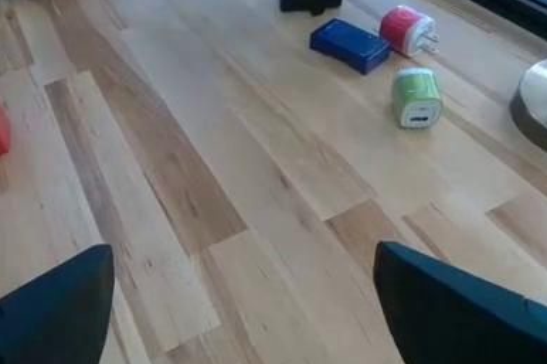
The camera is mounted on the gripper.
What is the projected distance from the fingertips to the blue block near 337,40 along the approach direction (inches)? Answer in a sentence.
The along-axis distance from the fingertips to the blue block near 337,40 works out to 12.5 in.

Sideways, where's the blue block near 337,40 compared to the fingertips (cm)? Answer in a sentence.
Relative to the jaws, the side-to-side position of the blue block near 337,40 is 9.8 cm right.

